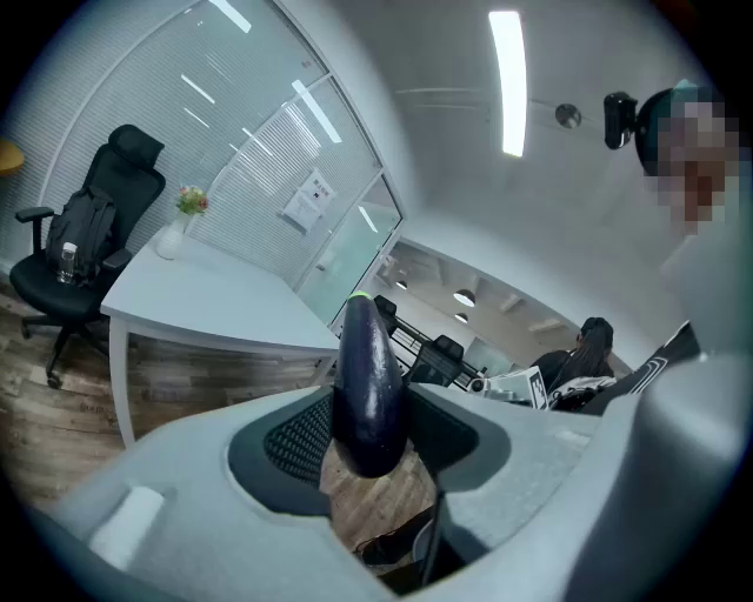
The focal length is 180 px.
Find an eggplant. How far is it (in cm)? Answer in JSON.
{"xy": [367, 378], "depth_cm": 9.6}
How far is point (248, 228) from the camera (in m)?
1.153
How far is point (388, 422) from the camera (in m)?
0.083
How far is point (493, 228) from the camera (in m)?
2.211
